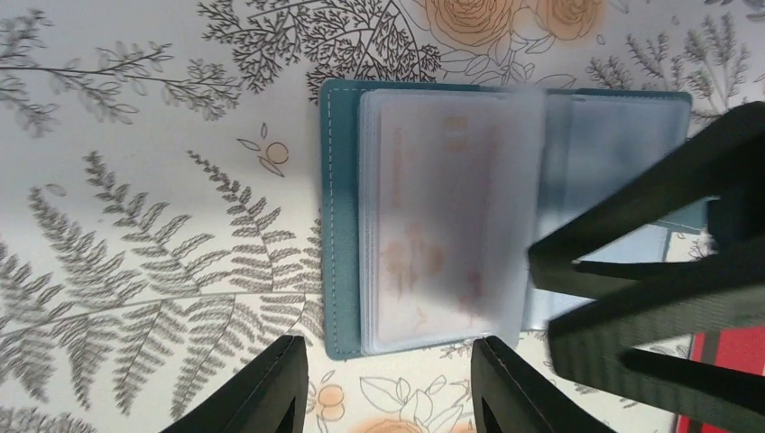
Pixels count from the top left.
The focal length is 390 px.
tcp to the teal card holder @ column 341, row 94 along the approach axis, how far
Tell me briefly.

Around 6.3 centimeters to go.

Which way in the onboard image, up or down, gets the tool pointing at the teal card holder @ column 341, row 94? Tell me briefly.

Camera frame says up.

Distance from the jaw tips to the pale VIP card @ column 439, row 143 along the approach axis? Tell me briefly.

The pale VIP card @ column 439, row 143 is 6.4 centimeters ahead.

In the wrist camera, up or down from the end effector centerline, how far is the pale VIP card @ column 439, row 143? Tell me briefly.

Shift 3.6 centimeters up to line up.

